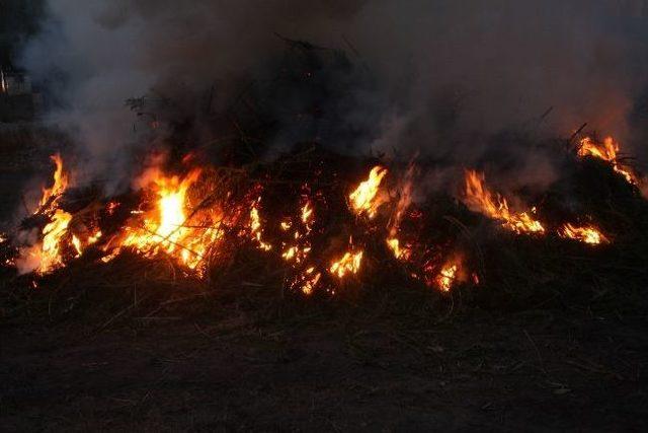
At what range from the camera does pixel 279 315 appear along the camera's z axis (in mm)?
4922

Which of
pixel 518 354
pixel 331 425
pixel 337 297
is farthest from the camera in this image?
pixel 337 297

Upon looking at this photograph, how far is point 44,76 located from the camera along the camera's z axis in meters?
8.78

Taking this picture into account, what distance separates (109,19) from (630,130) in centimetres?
723

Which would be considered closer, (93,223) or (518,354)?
(518,354)

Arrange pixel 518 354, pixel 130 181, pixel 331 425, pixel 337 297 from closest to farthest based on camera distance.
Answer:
pixel 331 425 → pixel 518 354 → pixel 337 297 → pixel 130 181

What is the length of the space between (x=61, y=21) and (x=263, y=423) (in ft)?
19.7

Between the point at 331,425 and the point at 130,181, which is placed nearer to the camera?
the point at 331,425

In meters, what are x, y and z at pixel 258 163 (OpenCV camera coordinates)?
(-0.67, -0.54, 6.06)

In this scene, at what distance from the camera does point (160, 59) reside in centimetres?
661

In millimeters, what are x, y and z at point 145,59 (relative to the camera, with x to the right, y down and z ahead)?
(-2000, -1757, 6652)

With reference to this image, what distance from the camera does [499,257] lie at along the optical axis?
5281mm

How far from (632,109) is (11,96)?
1412 cm

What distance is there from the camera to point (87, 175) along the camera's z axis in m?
6.21

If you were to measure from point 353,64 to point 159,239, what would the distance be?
3023 millimetres

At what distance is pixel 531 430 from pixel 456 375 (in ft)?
2.32

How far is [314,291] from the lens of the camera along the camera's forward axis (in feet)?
17.1

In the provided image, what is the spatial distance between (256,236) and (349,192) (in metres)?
1.01

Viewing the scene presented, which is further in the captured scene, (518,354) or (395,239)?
(395,239)

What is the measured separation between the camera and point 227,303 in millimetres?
5211

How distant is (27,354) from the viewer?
444 centimetres

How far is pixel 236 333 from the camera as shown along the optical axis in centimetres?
467

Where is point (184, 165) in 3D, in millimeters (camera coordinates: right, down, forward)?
(-1463, -532, 6246)
